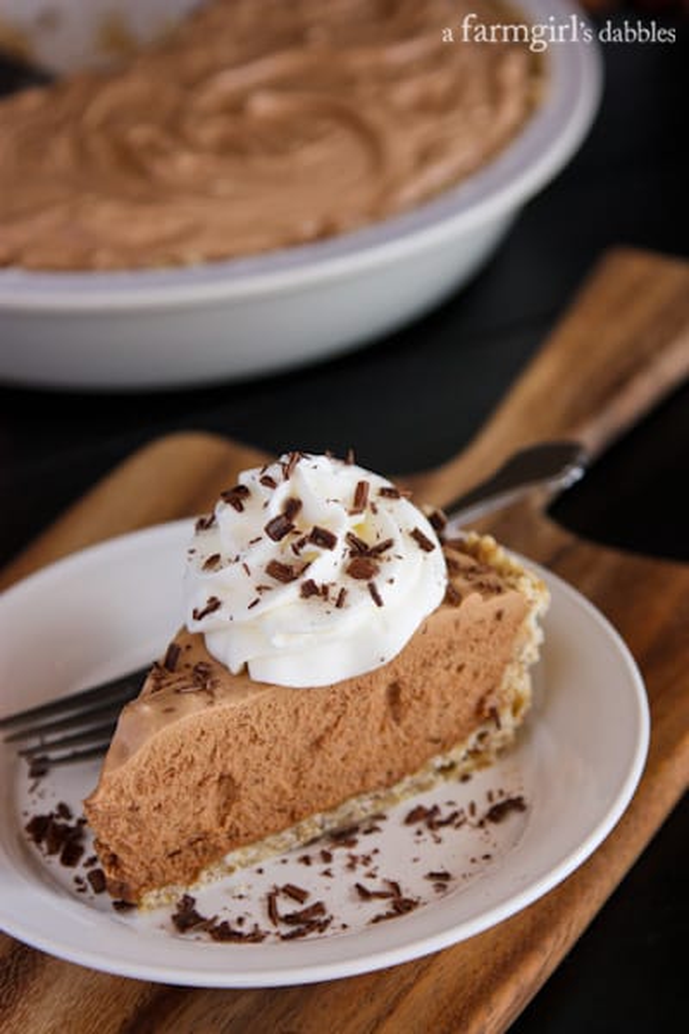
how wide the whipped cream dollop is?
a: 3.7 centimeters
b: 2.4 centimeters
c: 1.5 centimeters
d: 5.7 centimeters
d
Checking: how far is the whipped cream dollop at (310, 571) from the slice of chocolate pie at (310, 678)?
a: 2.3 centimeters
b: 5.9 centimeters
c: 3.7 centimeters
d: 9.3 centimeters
a
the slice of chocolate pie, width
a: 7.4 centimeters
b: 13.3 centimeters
a
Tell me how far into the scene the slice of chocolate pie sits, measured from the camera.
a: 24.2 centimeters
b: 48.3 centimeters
b
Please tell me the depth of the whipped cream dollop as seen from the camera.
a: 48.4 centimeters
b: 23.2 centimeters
a
